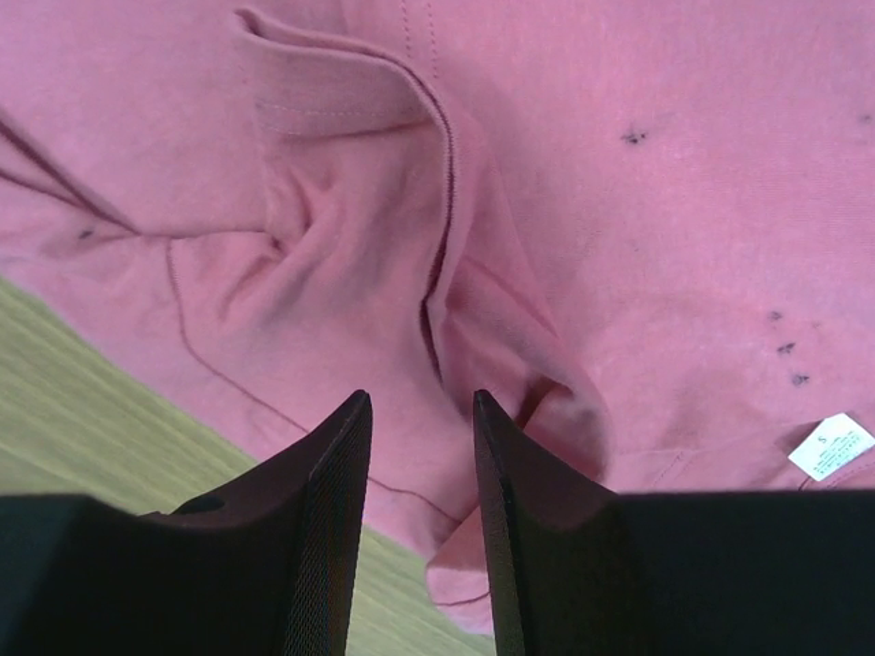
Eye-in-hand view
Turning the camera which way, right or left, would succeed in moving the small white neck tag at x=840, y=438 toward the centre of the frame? right
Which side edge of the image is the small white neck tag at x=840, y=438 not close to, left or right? left
